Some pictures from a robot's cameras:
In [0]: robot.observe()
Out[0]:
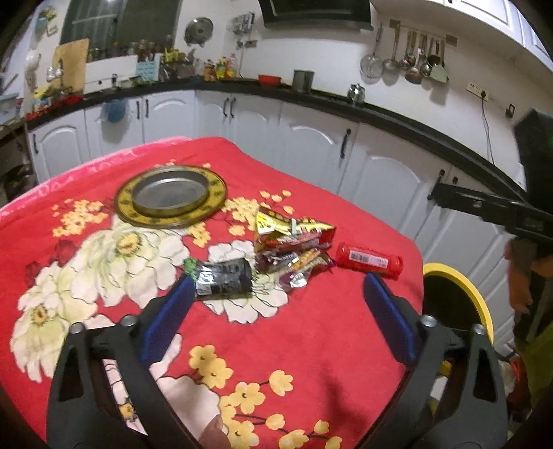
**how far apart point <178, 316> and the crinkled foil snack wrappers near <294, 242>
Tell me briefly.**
Best guess: 18.2 centimetres.

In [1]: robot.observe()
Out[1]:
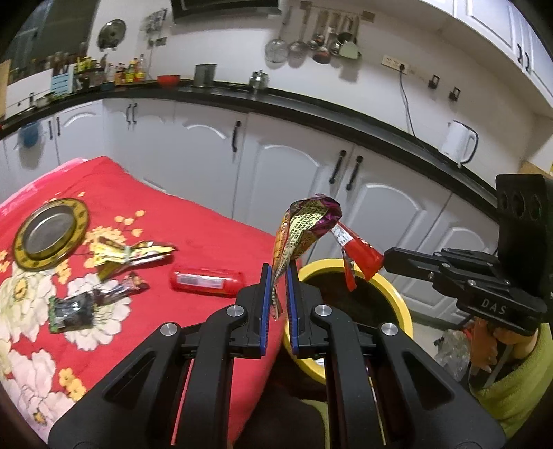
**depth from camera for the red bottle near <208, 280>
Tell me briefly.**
Roughly 24.4 centimetres.

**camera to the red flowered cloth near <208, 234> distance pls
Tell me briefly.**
Close to 33.4 centimetres.

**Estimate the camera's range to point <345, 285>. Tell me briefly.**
Looks like 44.6 centimetres.

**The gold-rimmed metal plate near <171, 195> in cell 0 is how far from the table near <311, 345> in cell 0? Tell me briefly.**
approx 30.5 centimetres

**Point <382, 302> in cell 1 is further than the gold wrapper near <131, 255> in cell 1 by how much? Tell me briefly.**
16.3 centimetres farther.

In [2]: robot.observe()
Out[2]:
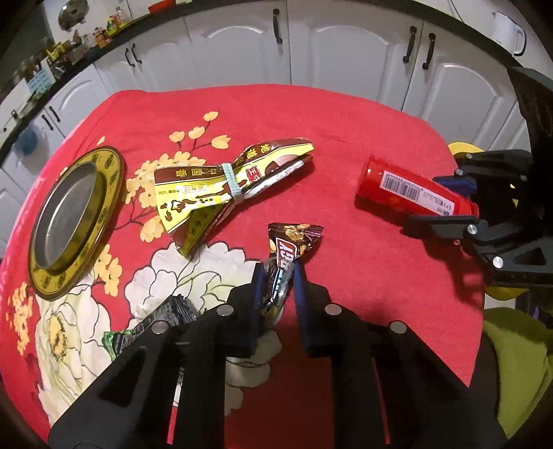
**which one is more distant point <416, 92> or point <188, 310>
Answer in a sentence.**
Point <416, 92> is deeper.

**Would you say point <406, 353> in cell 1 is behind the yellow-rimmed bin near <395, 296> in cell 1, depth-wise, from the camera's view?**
Nope.

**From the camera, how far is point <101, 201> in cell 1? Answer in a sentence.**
It's roughly 31.6 centimetres from the lens.

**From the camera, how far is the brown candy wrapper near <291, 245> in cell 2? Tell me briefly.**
Estimated at 11.8 centimetres.

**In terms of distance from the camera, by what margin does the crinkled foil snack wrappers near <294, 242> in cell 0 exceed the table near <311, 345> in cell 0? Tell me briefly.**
by 8.0 centimetres

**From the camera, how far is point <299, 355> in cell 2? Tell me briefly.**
About 10.0 centimetres.

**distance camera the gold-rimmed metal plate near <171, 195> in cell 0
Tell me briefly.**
About 32.7 centimetres.

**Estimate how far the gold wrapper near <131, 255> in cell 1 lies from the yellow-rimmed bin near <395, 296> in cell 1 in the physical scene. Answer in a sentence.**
They're about 48.5 centimetres apart.

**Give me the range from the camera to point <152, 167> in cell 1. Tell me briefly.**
104.7 centimetres, roughly.

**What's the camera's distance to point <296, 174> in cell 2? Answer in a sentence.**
It's roughly 16.1 centimetres from the lens.

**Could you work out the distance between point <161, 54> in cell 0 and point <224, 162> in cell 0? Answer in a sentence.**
I'd say 180.2 centimetres.

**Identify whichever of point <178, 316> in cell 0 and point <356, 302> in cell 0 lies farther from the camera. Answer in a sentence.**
Point <356, 302> in cell 0 is farther.

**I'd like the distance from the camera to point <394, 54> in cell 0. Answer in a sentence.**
It's roughly 83.3 centimetres from the lens.

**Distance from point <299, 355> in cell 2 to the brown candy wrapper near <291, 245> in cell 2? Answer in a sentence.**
I'd say 6.4 centimetres.

